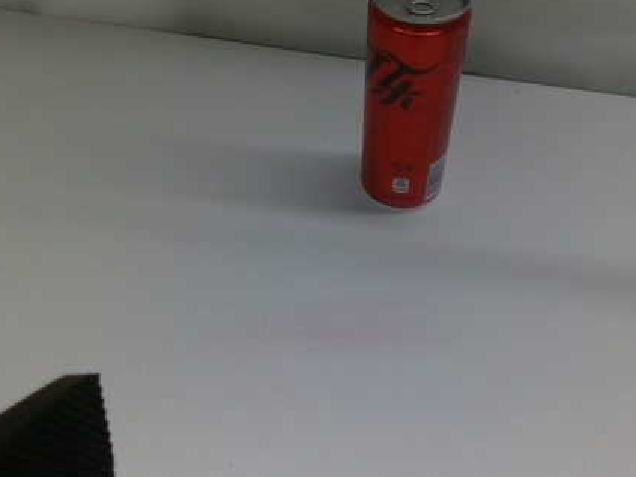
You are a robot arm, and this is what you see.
Compared with point <420, 33>, point <308, 2> is farther from the lens by 221 mm.
Between point <420, 327> and point <566, 110>, the one that comes first in depth is point <420, 327>.
Along the camera's viewing axis, point <157, 282> is 427 mm out.
Of point <537, 133> and point <211, 361>, nearest the camera position is point <211, 361>.
